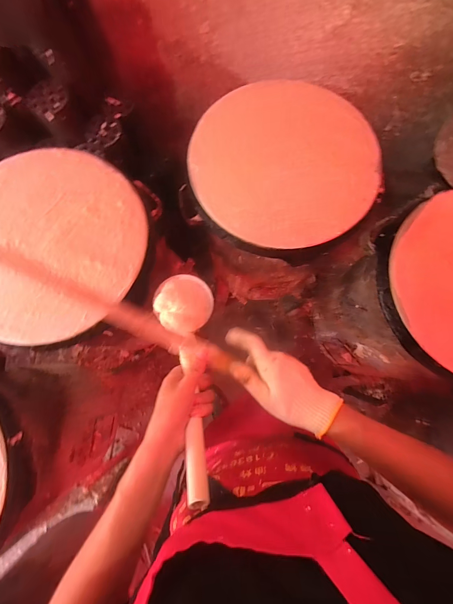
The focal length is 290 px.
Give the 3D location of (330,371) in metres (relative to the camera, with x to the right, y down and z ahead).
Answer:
(0.450, 0.301, 1.276)

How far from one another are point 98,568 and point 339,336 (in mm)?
735

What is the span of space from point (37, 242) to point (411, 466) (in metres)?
0.656

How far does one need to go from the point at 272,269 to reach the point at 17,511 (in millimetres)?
662

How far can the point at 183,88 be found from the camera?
1.064 m

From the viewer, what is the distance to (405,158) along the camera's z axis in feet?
4.018

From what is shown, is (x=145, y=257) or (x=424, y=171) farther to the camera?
(x=424, y=171)

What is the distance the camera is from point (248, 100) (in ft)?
1.965

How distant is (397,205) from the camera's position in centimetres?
134.4

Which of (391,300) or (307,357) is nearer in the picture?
(391,300)

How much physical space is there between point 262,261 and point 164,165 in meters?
0.538

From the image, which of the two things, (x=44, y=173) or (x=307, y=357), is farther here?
(x=307, y=357)

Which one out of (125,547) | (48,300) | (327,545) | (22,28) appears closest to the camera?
(327,545)

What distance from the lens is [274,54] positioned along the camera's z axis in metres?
0.920

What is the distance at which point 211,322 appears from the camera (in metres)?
1.333

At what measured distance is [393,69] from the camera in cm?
92.0

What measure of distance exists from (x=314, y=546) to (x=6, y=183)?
0.726 m

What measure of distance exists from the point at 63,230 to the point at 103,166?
15.0cm

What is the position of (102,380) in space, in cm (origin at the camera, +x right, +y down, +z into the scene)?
(-40.3, 25.5, 95.7)

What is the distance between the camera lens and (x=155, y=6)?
0.836 m

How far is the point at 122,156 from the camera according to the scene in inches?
33.62

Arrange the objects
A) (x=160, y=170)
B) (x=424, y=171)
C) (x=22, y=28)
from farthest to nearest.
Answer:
(x=424, y=171)
(x=160, y=170)
(x=22, y=28)

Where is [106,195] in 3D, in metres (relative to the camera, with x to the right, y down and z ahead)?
(-0.229, -0.202, 0.559)
